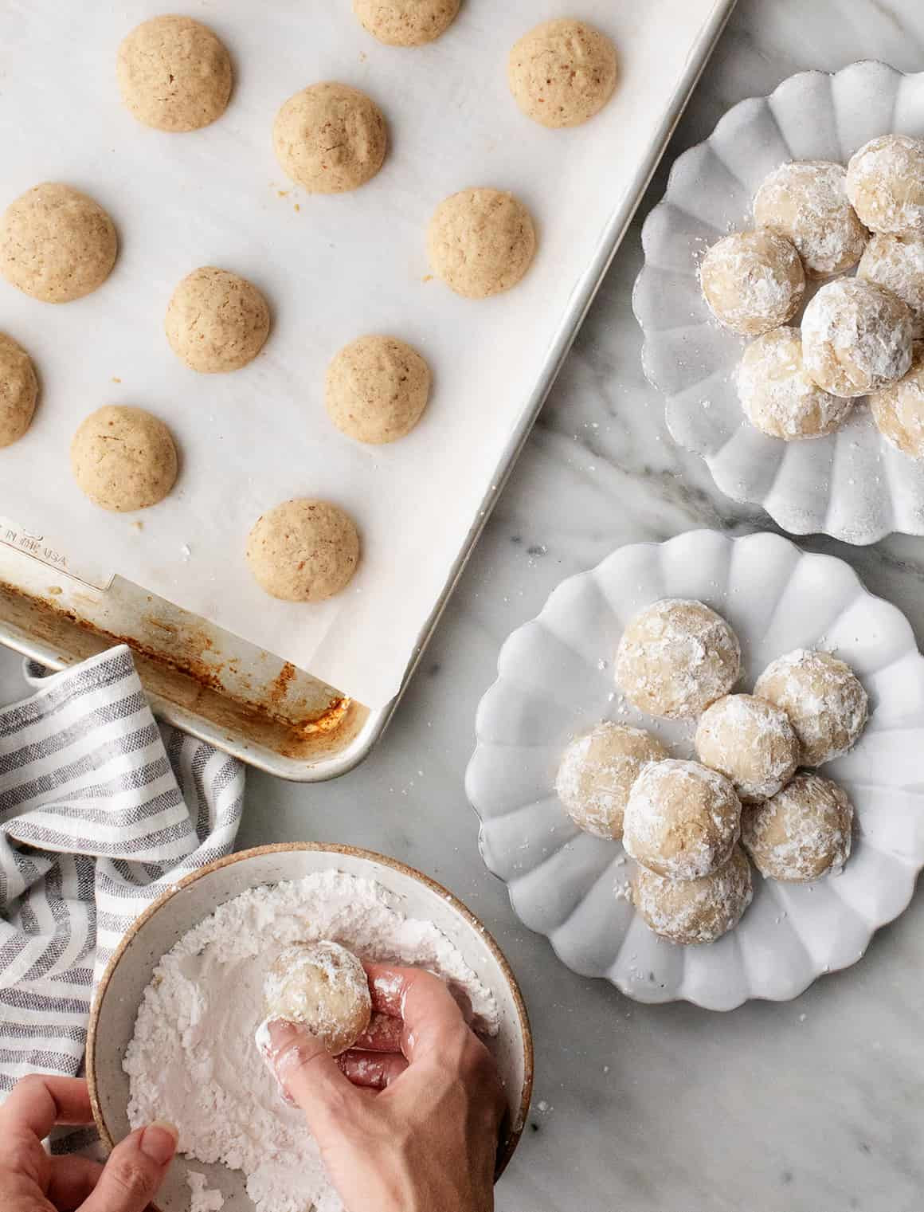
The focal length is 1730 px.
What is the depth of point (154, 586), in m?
0.629
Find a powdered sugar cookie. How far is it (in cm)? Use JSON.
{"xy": [752, 281], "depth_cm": 57.5}
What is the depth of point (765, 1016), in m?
0.630
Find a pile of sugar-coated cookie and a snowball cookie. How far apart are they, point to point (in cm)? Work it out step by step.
Pile of sugar-coated cookie: pixel (723, 774), depth ~ 58.4 cm
Snowball cookie: pixel (681, 819), depth ~ 56.7 cm
Offset across the image ~ 2.1 cm
Depth offset = 58.4 - 56.7 = 1.7 cm
Total distance = sqrt(offset across the image**2 + depth offset**2) = sqrt(2.1**2 + 1.7**2) = 2.7 cm
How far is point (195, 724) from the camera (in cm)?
62.1
